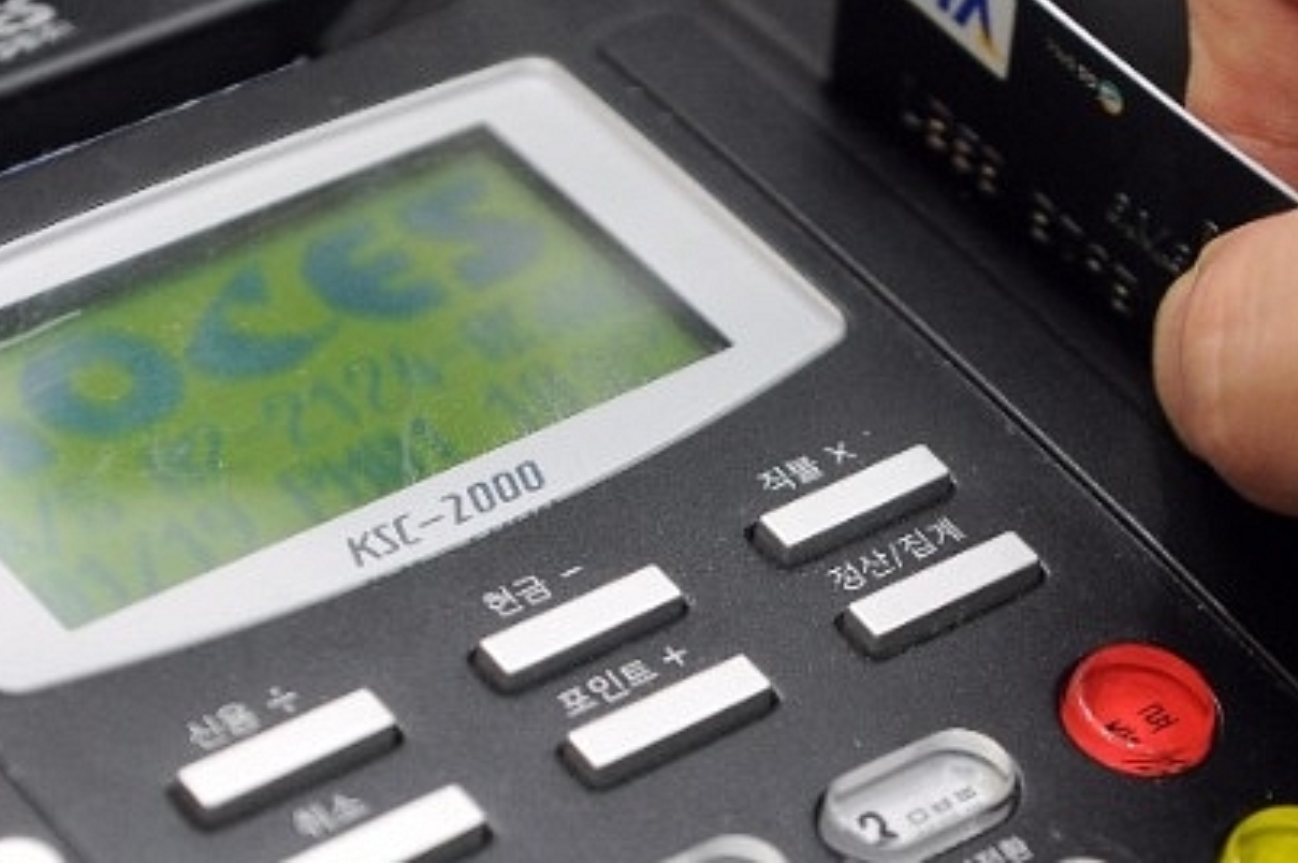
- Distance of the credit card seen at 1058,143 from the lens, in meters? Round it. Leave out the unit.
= 0.41
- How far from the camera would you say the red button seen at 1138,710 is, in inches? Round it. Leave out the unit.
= 15
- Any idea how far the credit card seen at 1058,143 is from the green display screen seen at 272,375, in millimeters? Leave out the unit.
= 65
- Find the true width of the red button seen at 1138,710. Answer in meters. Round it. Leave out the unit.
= 0.01
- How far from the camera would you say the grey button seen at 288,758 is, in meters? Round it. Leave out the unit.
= 0.36
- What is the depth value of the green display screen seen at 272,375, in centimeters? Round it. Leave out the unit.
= 40
